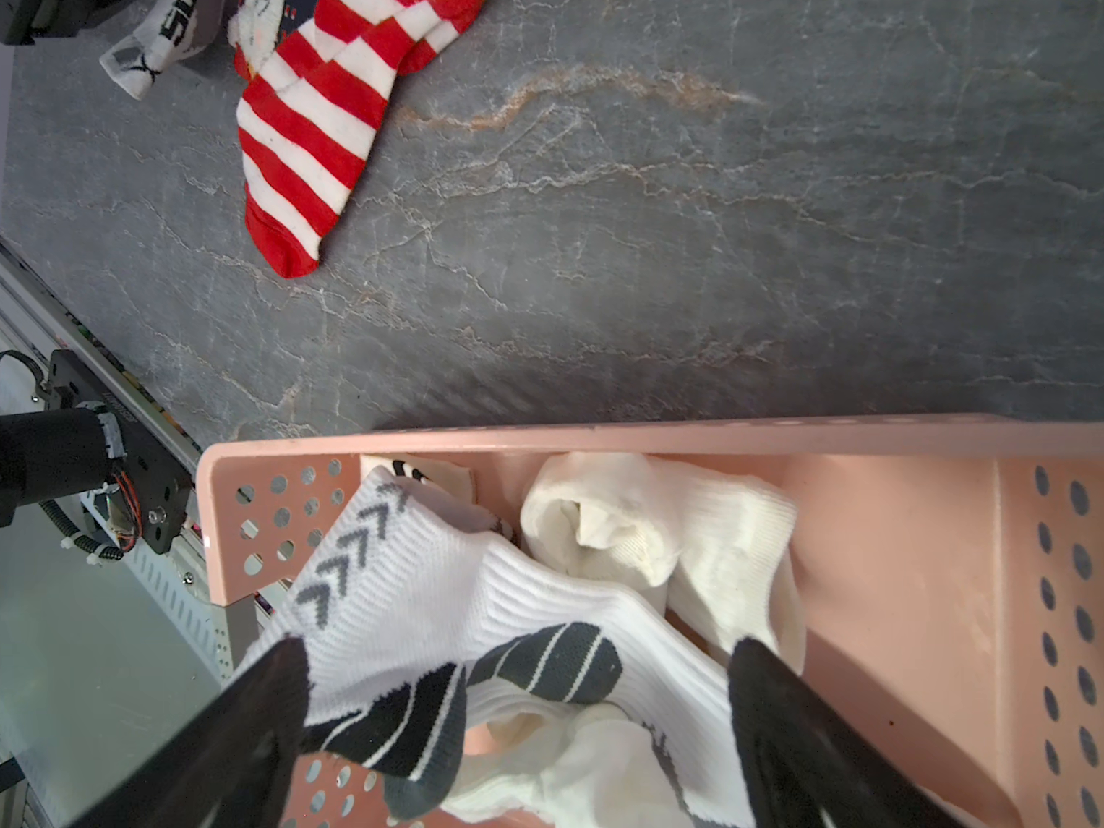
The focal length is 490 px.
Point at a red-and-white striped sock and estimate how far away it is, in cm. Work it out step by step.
Pixel: (314, 104)
Edges: (275, 51), (383, 119)
Apparent size = sqrt((383 - 275)**2 + (119 - 51)**2) = 128 px
Actual size ~ 6.4 cm
Distance = focal length * actual size / apparent size = 490 * 6.4 / 128 = 24.5 cm
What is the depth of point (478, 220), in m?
0.228
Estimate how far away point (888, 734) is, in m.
0.170
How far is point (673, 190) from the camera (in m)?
0.189
